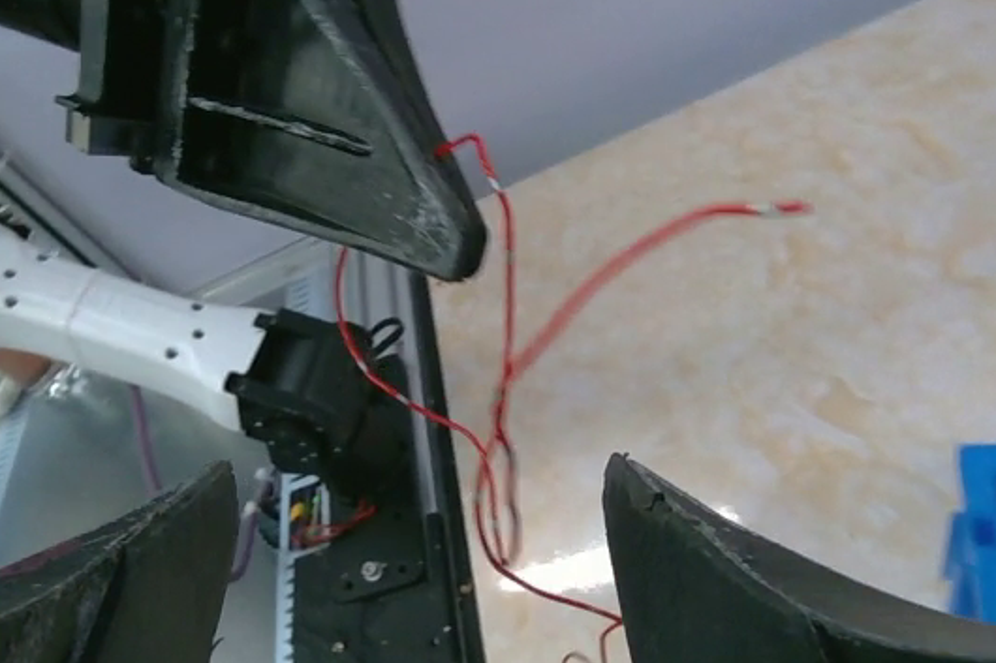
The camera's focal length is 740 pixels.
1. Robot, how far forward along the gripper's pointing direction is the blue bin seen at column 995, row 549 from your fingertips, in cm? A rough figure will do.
4
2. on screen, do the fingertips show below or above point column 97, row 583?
above
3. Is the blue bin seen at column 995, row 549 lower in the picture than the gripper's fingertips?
yes
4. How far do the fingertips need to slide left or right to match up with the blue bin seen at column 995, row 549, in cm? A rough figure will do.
right: 20
